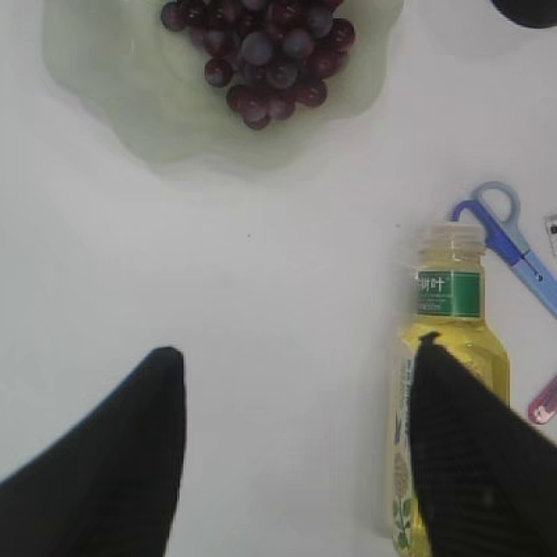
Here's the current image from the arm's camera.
Give the lateral move that would center the gripper on the bottle near [450, 324].
right by 0.094 m

How far forward is the bottle near [450, 324], measured from the fingertips along where the gripper points?
0.242 m

